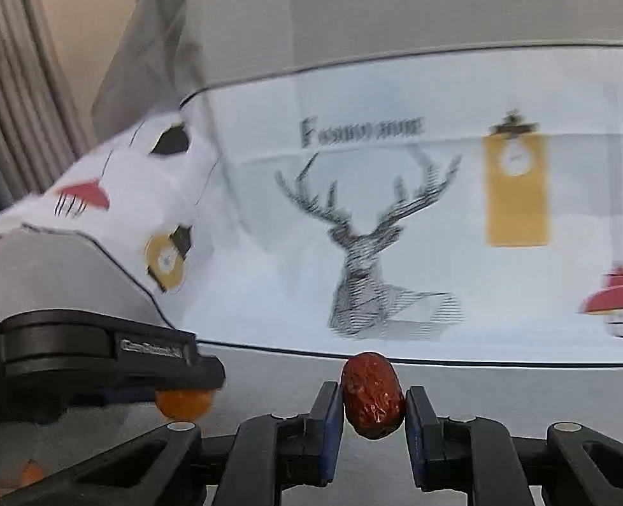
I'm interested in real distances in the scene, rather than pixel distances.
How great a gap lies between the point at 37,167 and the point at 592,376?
95.5 centimetres

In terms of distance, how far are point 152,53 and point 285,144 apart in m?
0.289

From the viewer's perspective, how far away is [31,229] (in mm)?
408

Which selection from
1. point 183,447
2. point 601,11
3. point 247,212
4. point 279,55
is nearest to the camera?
point 183,447

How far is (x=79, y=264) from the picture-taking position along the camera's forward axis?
1.272 feet

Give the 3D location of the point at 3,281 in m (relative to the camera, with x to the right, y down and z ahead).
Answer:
(-0.266, 0.020, 0.346)

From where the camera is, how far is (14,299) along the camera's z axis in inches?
13.38

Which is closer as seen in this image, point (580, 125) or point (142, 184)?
point (580, 125)

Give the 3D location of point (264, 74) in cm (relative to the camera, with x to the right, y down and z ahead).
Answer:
(-5.4, -19.3, 48.9)

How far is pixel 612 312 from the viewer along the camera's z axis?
351 millimetres

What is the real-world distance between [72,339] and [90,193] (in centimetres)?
37.0

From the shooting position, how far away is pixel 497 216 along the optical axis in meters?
0.425

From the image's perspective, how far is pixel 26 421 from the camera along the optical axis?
15.2 centimetres

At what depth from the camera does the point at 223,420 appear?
0.379 m

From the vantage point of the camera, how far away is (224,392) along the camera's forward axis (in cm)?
40.6

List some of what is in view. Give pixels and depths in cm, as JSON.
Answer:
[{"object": "deer-print cover", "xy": [379, 253], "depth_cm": 47.0}, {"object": "grey sofa seat", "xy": [602, 399], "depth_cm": 29.5}, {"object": "wrinkled dark-red jujube", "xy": [371, 394], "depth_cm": 12.9}]

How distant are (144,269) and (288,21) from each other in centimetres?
29.3

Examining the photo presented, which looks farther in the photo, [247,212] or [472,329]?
[247,212]
